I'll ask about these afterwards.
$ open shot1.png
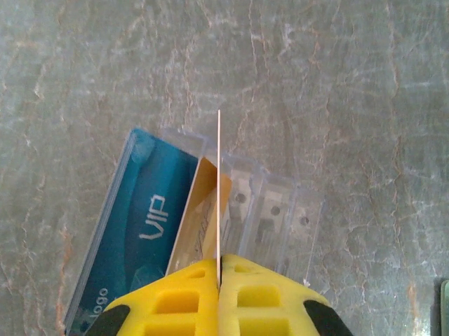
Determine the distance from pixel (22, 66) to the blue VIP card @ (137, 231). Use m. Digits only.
0.262
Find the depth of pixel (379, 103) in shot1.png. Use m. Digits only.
0.228
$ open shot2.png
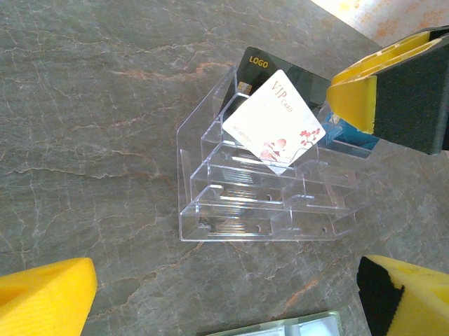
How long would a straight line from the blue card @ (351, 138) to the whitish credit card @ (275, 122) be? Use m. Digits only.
0.104
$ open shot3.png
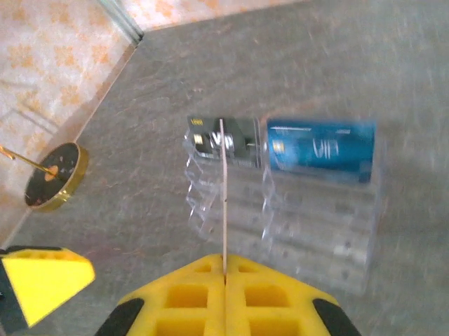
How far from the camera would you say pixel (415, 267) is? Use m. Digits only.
0.242
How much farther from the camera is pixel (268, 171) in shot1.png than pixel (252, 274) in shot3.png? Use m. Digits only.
0.150
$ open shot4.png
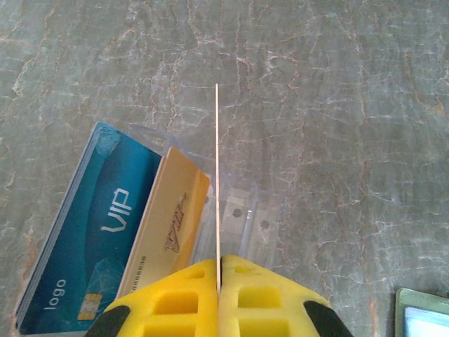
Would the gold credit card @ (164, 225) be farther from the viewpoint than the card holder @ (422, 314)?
no
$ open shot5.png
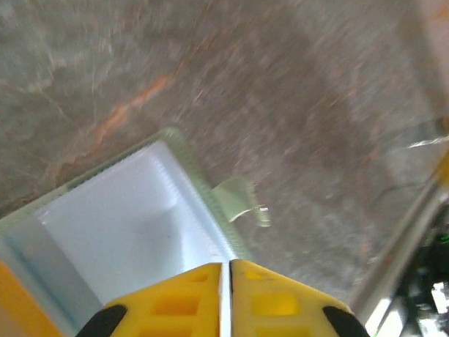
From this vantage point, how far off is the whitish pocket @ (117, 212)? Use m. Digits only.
0.122
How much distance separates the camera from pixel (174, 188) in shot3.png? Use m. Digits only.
0.415
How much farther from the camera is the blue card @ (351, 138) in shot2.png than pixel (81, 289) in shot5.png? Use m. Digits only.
0.156
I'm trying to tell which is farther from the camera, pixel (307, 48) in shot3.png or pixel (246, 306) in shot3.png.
pixel (307, 48) in shot3.png
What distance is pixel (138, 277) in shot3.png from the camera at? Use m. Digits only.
0.365
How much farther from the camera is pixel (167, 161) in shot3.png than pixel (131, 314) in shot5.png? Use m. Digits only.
0.390
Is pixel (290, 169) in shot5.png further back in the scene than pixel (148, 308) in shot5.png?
yes
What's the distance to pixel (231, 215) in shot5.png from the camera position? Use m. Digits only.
0.160
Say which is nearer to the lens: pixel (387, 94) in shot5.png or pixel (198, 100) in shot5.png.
pixel (198, 100) in shot5.png
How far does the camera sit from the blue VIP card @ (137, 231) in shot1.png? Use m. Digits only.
0.123
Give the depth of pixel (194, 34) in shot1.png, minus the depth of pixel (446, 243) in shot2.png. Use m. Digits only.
-0.211
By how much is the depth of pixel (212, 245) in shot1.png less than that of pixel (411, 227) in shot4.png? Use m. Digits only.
0.075
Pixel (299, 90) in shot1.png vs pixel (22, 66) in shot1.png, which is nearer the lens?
pixel (299, 90) in shot1.png
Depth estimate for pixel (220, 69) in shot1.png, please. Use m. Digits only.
0.251
